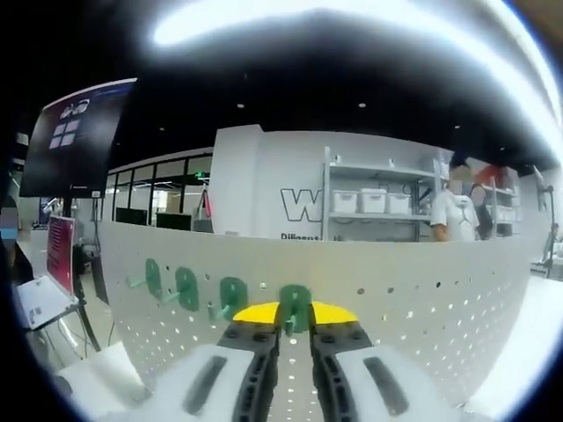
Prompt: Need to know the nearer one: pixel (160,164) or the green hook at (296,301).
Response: green hook at (296,301)

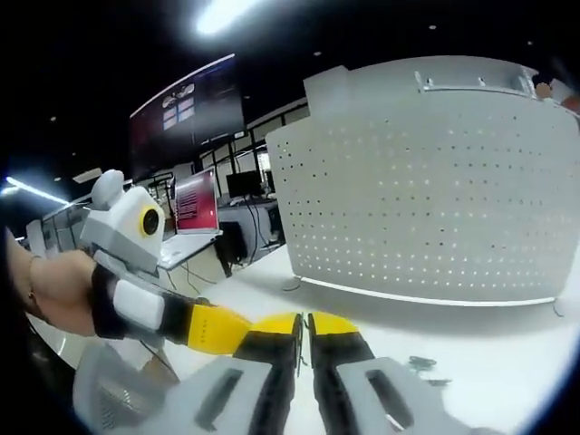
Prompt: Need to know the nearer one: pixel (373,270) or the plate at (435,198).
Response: plate at (435,198)

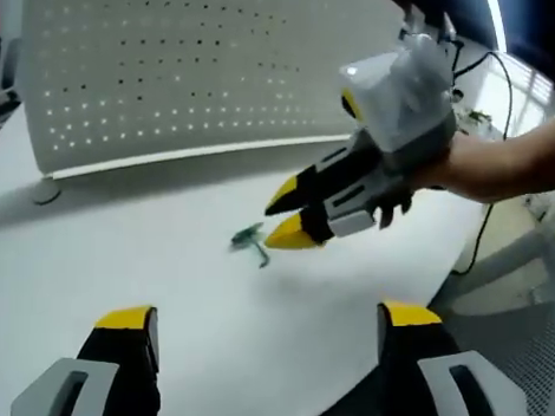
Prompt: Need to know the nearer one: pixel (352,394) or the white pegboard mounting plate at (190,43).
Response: pixel (352,394)

